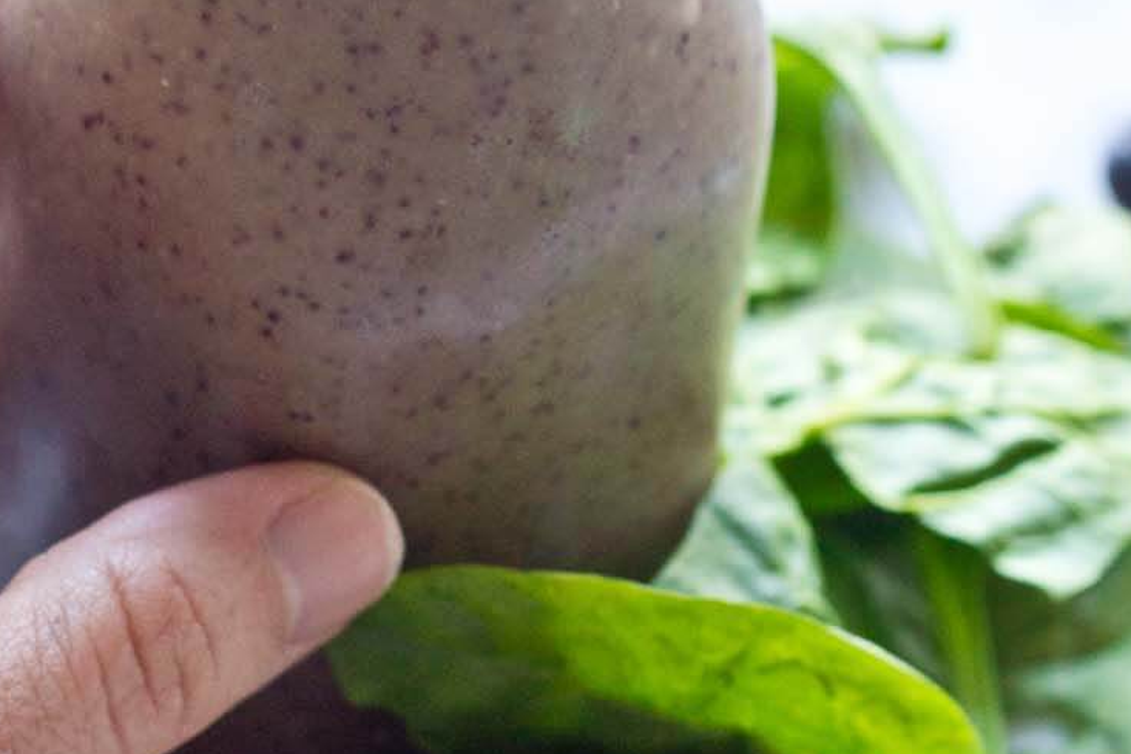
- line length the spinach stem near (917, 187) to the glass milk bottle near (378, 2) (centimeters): 15.4
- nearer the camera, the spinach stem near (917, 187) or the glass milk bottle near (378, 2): glass milk bottle
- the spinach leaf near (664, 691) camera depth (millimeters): 416
